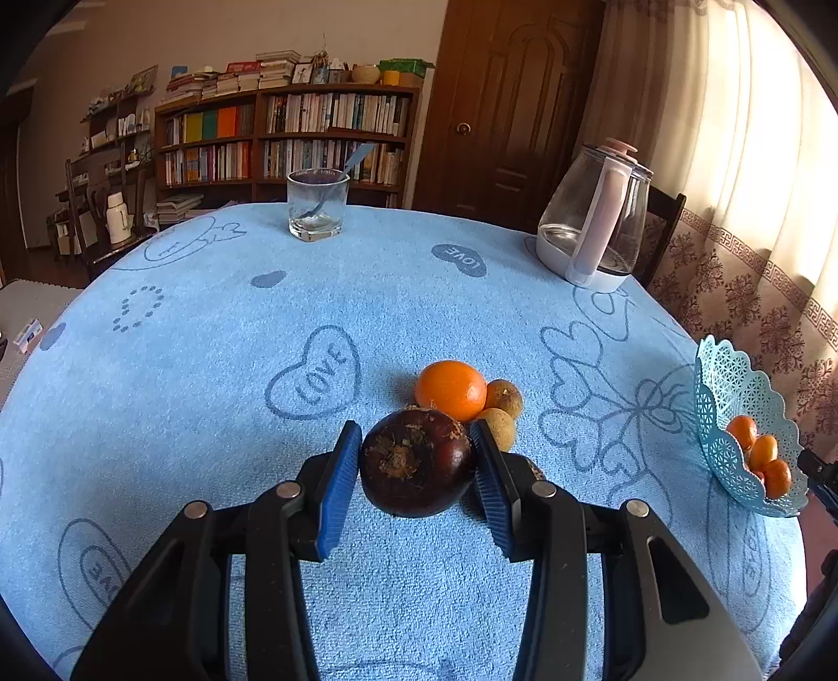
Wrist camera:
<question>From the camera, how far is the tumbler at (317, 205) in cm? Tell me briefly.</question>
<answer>33.6 centimeters.</answer>
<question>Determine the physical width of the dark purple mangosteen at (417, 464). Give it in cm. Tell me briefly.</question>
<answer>Around 4.1 centimeters, I'd say.</answer>
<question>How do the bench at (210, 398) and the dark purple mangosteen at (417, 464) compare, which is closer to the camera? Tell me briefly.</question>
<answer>The dark purple mangosteen, it seems.</answer>
